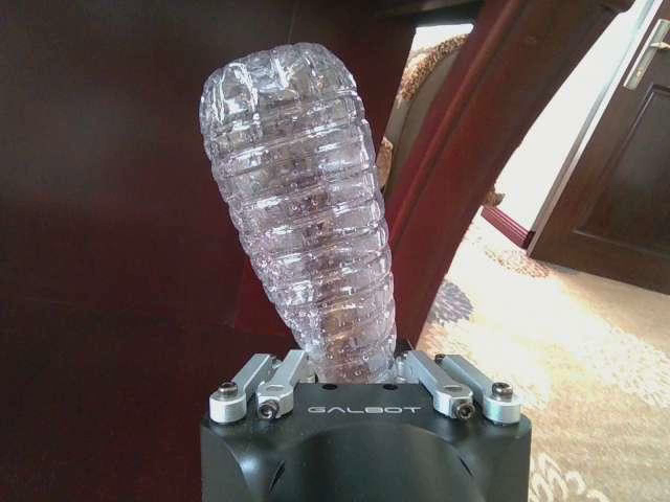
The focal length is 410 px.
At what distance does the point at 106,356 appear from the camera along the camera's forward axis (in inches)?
26.04

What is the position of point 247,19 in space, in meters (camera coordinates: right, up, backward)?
(-0.119, 0.336, -0.582)

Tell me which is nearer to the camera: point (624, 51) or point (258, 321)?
point (258, 321)

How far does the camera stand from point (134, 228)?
0.697 m

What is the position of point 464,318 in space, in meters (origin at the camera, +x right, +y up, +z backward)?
(0.396, -0.192, -1.215)

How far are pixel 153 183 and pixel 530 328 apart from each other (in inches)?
44.71

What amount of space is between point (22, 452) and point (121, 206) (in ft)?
1.219

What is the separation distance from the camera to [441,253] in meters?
0.368

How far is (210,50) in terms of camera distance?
59.5 centimetres

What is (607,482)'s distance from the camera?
0.769m

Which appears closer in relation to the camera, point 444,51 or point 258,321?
point 258,321

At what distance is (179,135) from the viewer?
641 millimetres

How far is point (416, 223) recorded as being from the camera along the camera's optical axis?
1.153ft

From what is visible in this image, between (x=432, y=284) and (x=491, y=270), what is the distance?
134.2 centimetres

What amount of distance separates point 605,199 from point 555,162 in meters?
0.263

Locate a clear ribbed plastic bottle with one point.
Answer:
(304,209)

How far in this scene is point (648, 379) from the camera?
1.165 m

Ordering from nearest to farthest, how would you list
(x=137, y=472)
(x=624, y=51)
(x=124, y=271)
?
(x=137, y=472) → (x=124, y=271) → (x=624, y=51)
